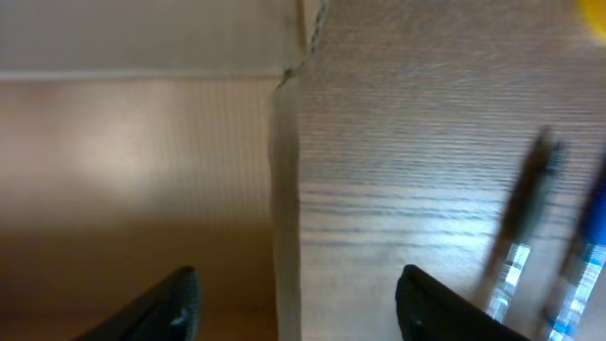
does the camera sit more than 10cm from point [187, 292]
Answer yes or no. No
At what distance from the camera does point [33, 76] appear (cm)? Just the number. 13.9
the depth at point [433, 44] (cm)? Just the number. 14.0
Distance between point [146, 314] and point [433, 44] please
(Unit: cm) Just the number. 14.8
